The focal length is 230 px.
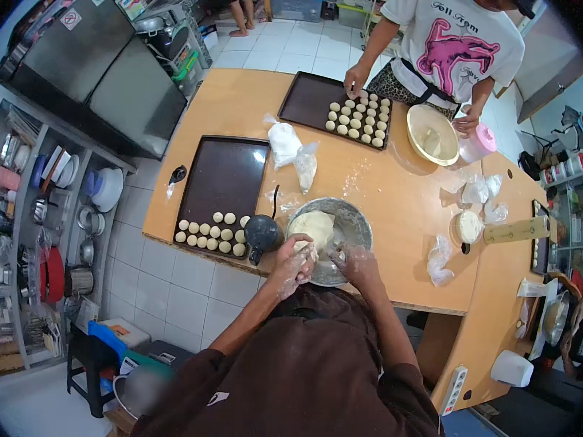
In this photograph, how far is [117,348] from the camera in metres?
0.91

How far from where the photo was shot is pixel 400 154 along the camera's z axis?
675 millimetres

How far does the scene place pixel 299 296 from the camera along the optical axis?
49.2 cm

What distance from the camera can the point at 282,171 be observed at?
0.67 m

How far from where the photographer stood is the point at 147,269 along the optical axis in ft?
4.43

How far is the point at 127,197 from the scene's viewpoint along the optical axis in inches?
55.12

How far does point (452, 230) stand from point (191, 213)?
2.857 feet

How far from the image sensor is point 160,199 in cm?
66.0

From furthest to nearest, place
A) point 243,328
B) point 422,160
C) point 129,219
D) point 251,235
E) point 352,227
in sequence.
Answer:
point 129,219, point 422,160, point 352,227, point 251,235, point 243,328

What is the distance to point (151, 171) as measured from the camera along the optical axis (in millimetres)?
1471

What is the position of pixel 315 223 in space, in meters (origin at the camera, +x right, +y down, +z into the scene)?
(0.062, 0.012, 0.571)

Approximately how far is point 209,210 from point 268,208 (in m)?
0.18

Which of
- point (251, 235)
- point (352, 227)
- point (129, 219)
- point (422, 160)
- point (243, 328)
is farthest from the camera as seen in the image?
point (129, 219)

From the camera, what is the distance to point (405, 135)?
26.96 inches

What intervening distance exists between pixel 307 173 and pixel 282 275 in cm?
32.6

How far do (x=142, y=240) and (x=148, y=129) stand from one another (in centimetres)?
85.9

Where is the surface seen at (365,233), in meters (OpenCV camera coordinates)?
(0.196, 0.037, 0.573)

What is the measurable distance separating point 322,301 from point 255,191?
37.1 cm

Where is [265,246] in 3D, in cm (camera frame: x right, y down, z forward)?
(-6.2, 6.7, 52.3)

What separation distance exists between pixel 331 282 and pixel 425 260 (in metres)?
0.34

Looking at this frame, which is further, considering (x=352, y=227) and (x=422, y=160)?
(x=422, y=160)

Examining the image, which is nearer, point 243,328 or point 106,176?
point 243,328
